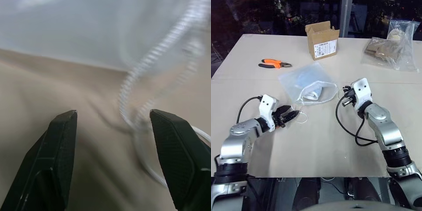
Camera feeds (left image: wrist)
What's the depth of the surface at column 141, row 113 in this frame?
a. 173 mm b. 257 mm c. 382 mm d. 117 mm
d. 117 mm
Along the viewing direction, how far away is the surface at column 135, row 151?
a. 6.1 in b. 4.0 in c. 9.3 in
b. 4.0 in
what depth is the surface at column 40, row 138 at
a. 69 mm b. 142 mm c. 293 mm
a. 69 mm
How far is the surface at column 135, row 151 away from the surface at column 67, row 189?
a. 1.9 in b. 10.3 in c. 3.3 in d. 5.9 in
a. 1.9 in
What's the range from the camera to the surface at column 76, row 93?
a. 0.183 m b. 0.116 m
b. 0.116 m
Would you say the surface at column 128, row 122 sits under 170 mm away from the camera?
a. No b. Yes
b. Yes
